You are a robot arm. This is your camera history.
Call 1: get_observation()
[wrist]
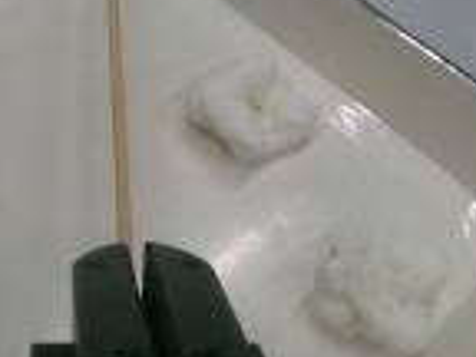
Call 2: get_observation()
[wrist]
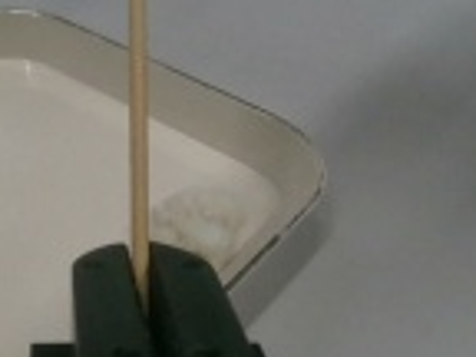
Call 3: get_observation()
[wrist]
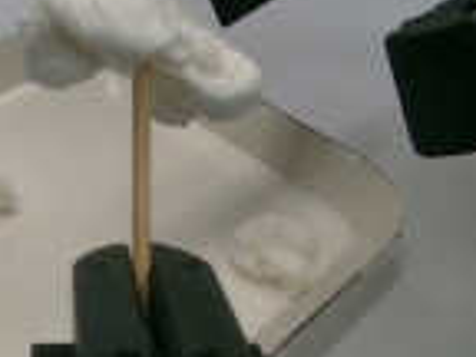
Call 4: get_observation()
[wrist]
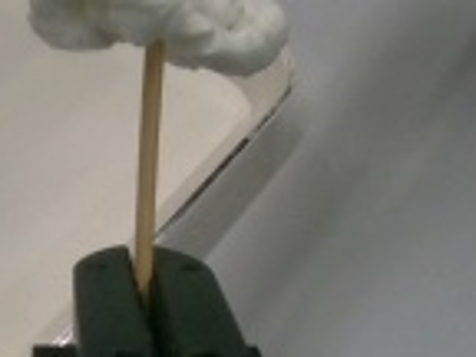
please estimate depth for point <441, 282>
18.9 centimeters

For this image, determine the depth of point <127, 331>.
8.6 centimeters

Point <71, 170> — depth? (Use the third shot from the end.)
23.0 centimeters

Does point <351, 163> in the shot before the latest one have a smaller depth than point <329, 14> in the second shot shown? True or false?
True

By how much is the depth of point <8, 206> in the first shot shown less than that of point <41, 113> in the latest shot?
6.2 centimeters

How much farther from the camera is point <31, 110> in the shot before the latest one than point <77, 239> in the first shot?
11.4 centimeters

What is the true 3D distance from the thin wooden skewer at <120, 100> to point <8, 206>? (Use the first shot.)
3.6 centimeters

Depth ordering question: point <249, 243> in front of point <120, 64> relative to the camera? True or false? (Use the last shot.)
True

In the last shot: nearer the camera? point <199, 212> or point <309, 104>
Point <199, 212>

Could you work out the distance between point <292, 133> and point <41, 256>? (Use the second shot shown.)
8.8 centimeters

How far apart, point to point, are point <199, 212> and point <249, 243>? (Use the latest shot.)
1.5 centimeters

